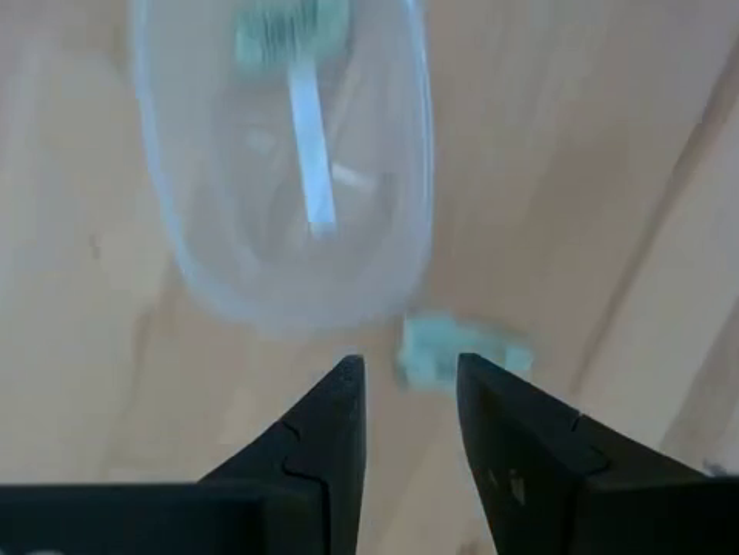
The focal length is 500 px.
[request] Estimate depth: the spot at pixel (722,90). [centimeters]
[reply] Roughly 19.1 cm.
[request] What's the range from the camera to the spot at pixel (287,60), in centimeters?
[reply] Roughly 20.3 cm.
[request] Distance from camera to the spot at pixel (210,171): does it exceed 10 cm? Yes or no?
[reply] Yes.
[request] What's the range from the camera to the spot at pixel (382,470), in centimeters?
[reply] Roughly 23.2 cm.
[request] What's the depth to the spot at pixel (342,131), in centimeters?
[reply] Roughly 20.7 cm.
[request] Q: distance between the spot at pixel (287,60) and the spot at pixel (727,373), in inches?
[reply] Roughly 8.8 in.
